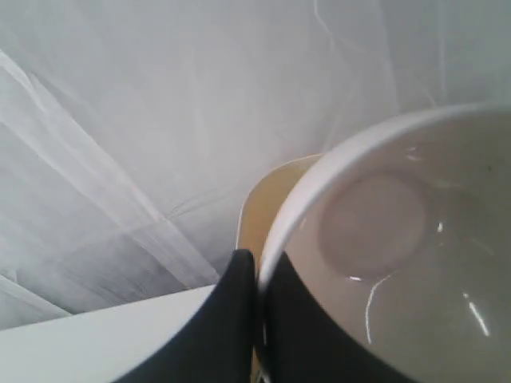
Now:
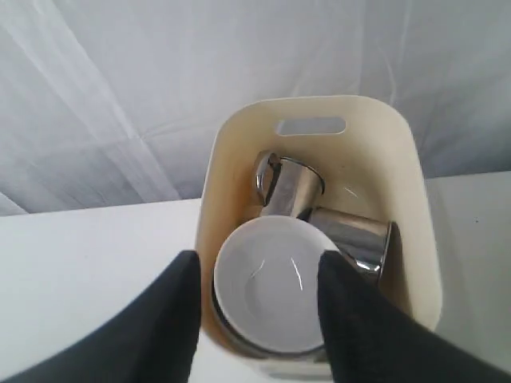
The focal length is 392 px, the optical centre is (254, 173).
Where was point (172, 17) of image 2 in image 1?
[177, 89]
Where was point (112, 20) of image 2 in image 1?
[116, 103]
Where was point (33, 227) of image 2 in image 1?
[65, 333]
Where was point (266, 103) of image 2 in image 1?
[293, 162]
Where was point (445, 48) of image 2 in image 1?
[496, 64]
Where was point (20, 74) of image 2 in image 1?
[33, 174]
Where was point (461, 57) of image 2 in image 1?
out of view
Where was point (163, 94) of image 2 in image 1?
[182, 169]
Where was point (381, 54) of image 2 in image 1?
[419, 85]
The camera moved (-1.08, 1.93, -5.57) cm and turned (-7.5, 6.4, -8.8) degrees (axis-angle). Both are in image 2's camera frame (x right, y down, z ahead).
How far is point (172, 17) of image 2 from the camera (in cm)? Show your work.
Same point in image 1: (177, 89)
Lens distortion: small
Corrected for the turn = (177, 89) rotated by (7.5, -6.4, 8.8) degrees = (145, 15)
Parallax in x = 145 - 172 = -27 px
Pixels from centre = 145 - 254 = -109 px
Depth = (focal length * move right - pixels from centre * move ahead) / parallax = (392 * (-1.08) - (-109) * (-5.57)) / (-27) = (-423.36 - 607.13) / (-27) = -1030.49 / (-27) = 38.2 cm
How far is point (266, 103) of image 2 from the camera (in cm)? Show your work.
Same point in image 1: (293, 162)
Lens distortion: small
Corrected for the turn = (293, 162) rotated by (7.5, -6.4, 8.8) degrees = (255, 113)
Parallax in x = 255 - 266 = -11 px
Pixels from centre = 255 - 254 = 1 px
Depth = (focal length * move right - pixels from centre * move ahead) / parallax = (392 * (-1.08) - 1 * (-5.57)) / (-11) = (-423.36 - (-5.57)) / (-11) = -417.79 / (-11) = 38.0 cm
